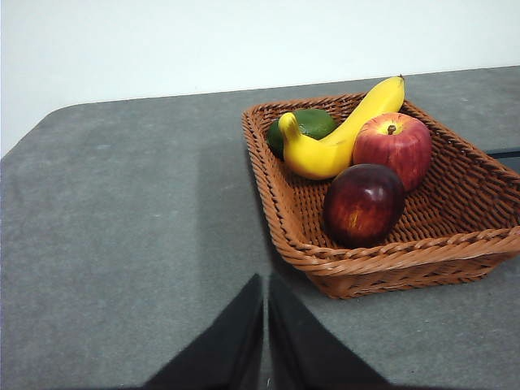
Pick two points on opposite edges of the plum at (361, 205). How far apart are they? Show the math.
Physical size ≈ 6.0 cm
Opposite edges: (323, 202), (403, 209)
Apparent size = √((403 - 323)² + (209 - 202)²) = 80 px
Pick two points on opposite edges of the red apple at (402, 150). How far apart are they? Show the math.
Physical size ≈ 6.8 cm
Opposite edges: (361, 129), (429, 164)
Apparent size = √((429 - 361)² + (164 - 129)²) = 76 px
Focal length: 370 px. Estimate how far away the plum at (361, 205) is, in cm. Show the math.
Distance = focal length × physical size / apparent size = 370 × 6.0 / 80 = 27.8 cm
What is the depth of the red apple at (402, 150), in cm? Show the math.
Distance = focal length × physical size / apparent size = 370 × 6.8 / 76 = 33.1 cm
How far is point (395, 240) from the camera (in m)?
0.306
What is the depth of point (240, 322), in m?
0.090
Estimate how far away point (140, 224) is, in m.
0.353
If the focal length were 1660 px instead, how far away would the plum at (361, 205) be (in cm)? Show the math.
Distance = focal length × physical size / apparent size = 1660 × 6.0 / 80 = 124.5 cm
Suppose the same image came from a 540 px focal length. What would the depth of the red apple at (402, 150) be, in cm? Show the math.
Distance = focal length × physical size / apparent size = 540 × 6.8 / 76 = 48.3 cm
